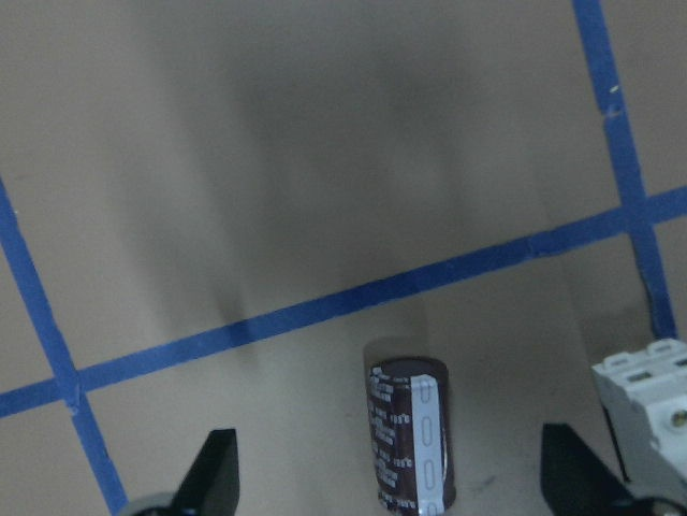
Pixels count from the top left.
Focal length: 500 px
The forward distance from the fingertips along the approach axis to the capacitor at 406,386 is 0.026 metres.
